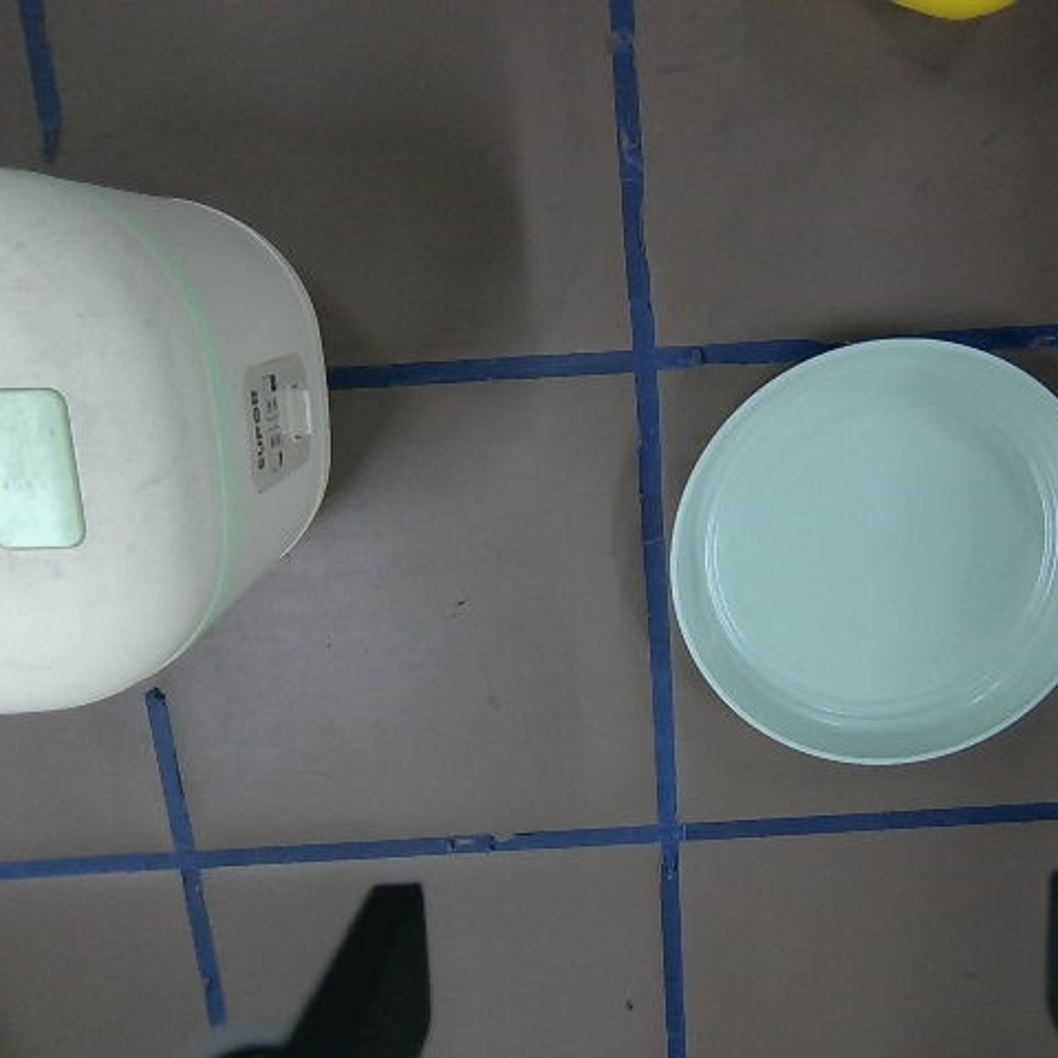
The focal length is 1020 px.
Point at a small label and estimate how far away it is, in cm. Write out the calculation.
Pixel: (276, 386)
Edge pixels: (272, 359), (284, 473)
Size in the image = √((284 - 272)² + (473 - 359)²) = 115 px
Actual size ≈ 4.1 cm
Distance from the camera = focal length × actual size / size in the image = 1020 × 4.1 / 115 = 36.4 cm
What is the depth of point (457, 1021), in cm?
54.7
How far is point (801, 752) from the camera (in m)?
0.508
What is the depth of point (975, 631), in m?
0.484
